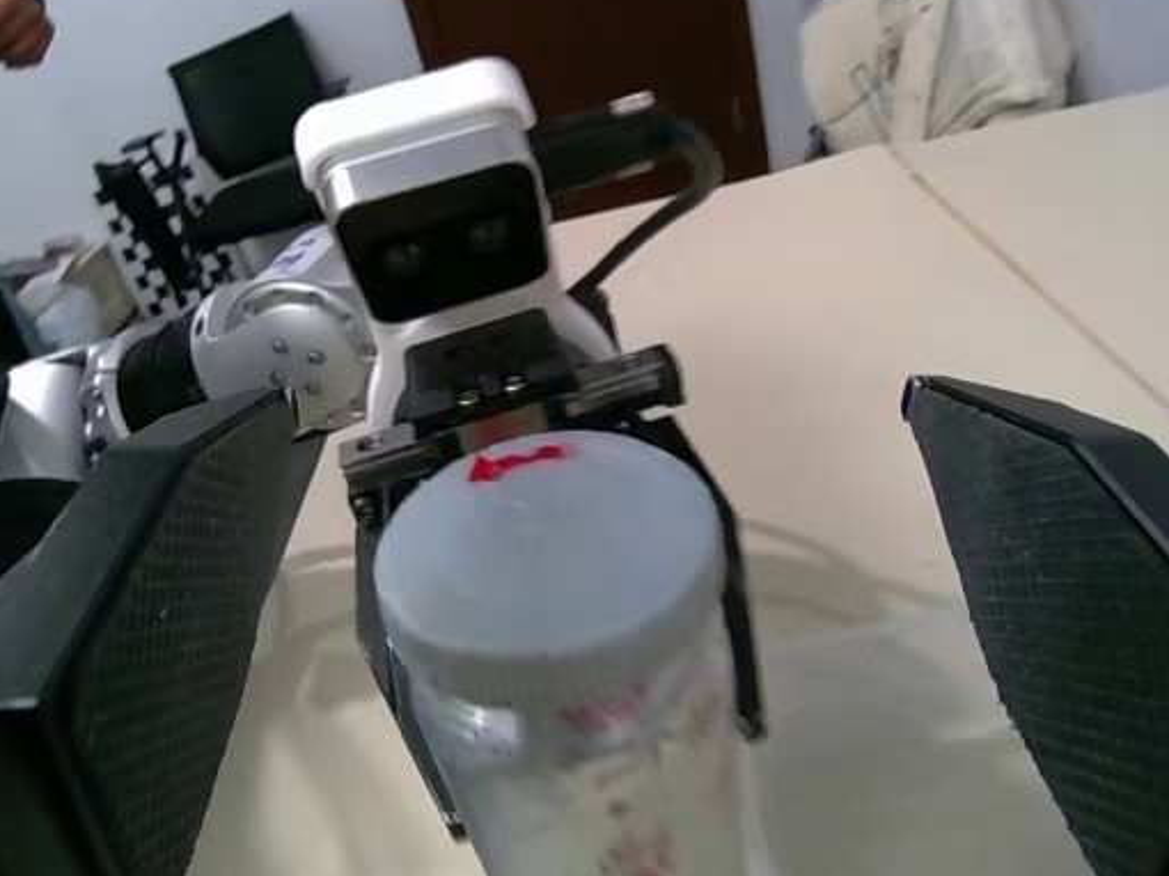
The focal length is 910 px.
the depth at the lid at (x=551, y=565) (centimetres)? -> 11.1 cm.
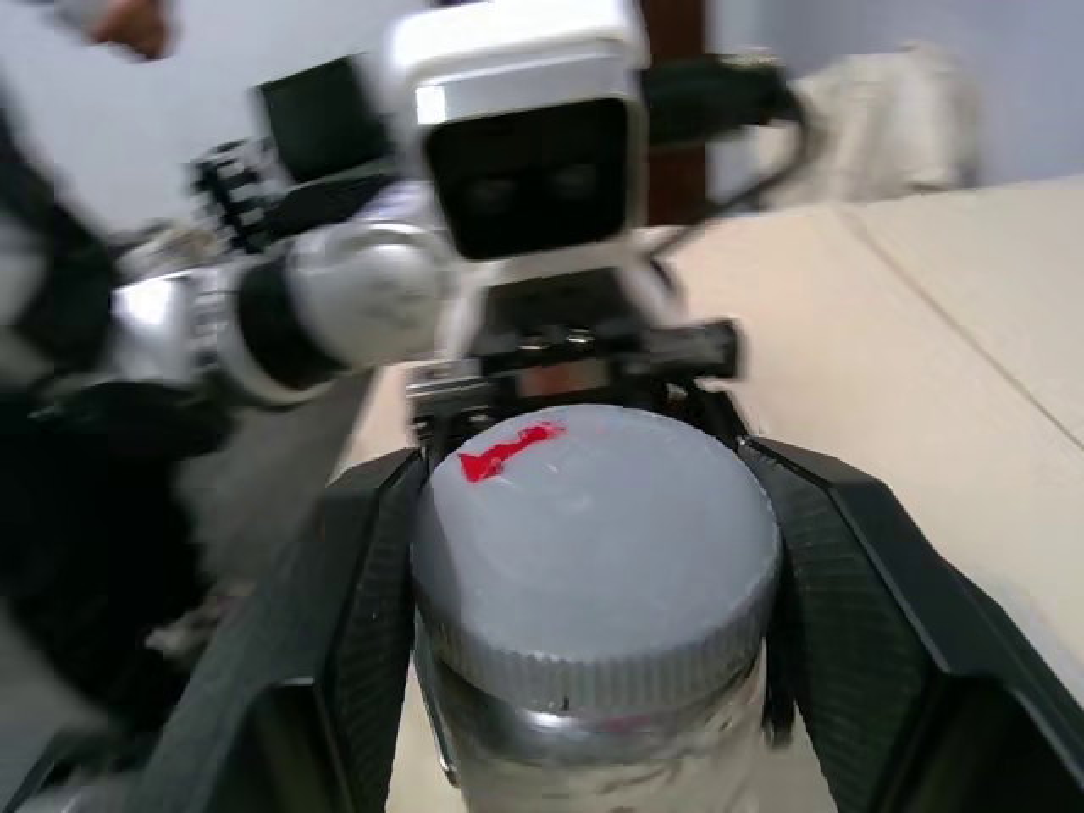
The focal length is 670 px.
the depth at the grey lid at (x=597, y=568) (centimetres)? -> 7.6 cm.
